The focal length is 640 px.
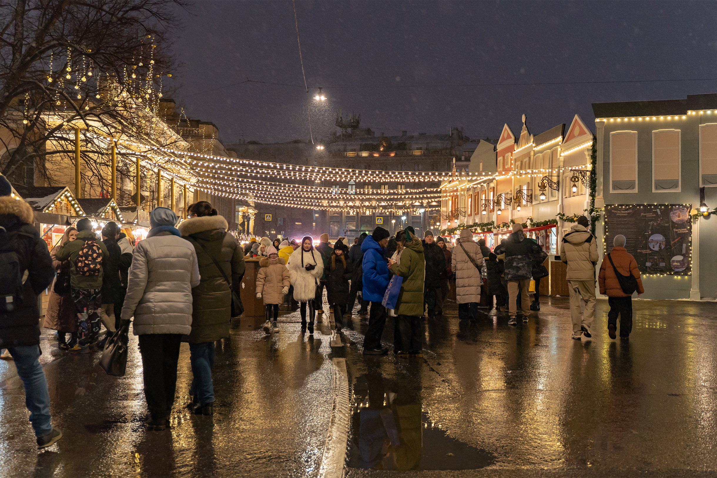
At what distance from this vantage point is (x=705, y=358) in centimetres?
902

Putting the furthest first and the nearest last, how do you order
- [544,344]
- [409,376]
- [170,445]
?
1. [544,344]
2. [409,376]
3. [170,445]

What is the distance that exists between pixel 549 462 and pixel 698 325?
10407 mm

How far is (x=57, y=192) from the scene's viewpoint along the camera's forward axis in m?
16.0

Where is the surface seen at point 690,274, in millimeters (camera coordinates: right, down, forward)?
(11038, 1178, 21266)

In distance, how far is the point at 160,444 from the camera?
195 inches

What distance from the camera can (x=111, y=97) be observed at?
2064cm

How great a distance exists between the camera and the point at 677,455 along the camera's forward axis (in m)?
4.69

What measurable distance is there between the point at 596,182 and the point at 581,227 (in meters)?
12.2

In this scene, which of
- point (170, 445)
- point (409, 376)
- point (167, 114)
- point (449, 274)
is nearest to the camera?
point (170, 445)

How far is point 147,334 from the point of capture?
547cm

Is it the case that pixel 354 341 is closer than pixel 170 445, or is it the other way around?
pixel 170 445

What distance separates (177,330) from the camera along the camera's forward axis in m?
5.50

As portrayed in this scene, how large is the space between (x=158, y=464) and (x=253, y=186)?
2798 centimetres

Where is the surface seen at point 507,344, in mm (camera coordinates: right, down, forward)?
(2400, 1704, 10289)

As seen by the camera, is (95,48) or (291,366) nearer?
(291,366)

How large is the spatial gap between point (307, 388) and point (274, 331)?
4990 millimetres

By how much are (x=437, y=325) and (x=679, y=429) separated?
7699 mm

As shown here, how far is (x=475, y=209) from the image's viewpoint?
4406cm

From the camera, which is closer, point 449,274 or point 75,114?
point 449,274

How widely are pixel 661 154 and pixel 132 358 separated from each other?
1952cm

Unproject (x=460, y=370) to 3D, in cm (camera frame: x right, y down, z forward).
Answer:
(129, 166, 809)

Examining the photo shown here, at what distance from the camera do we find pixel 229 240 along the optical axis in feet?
20.7
